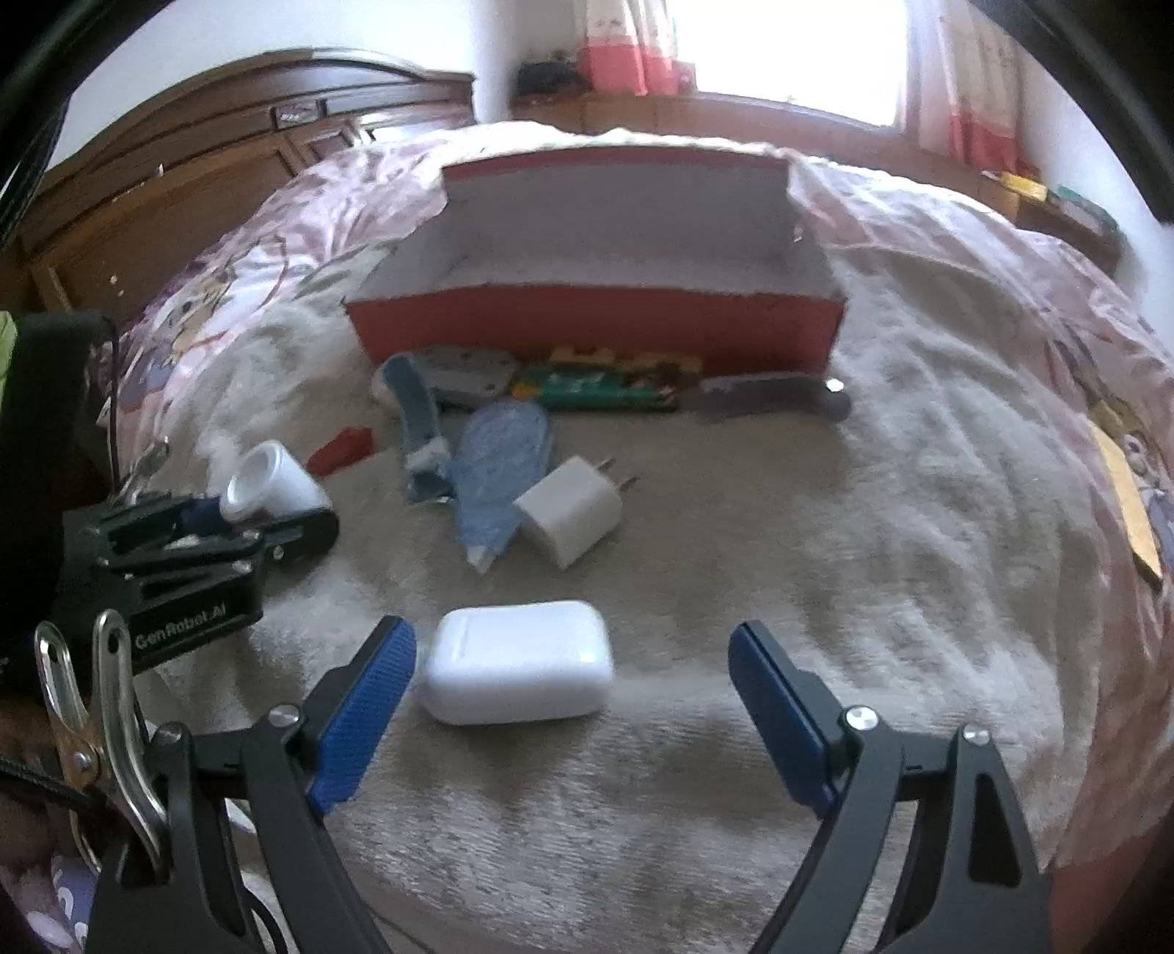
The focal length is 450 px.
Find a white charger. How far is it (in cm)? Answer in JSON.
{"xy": [577, 511], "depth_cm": 15.0}
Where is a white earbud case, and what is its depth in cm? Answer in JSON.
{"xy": [518, 661], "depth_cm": 11.4}
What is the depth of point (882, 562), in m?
0.14
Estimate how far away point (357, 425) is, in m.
0.23
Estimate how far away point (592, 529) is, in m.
0.15
